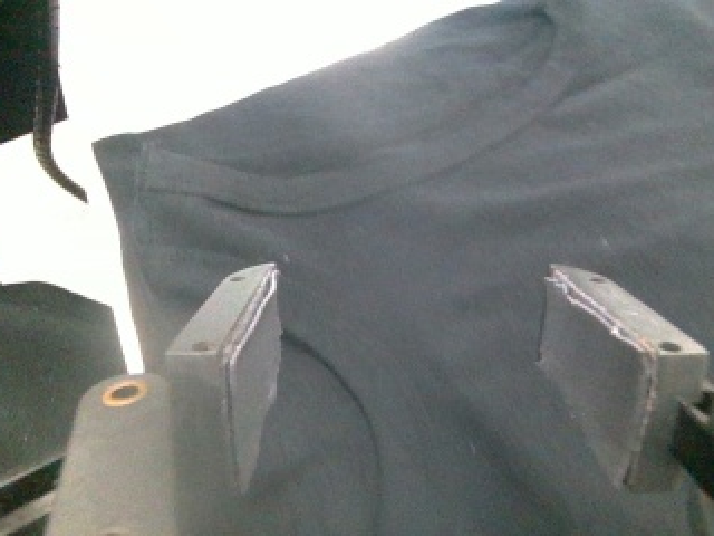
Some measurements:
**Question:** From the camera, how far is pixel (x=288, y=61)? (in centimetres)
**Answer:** 28.0 cm.

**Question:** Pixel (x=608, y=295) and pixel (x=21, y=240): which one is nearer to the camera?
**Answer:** Pixel (x=608, y=295) is the nearer one.

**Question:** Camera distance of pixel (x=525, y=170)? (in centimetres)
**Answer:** 20.9 cm or so.

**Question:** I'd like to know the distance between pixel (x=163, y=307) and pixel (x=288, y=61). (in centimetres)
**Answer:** Roughly 17.0 cm in a straight line.

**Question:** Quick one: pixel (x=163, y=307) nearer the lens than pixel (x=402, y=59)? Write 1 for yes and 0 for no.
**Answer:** 1

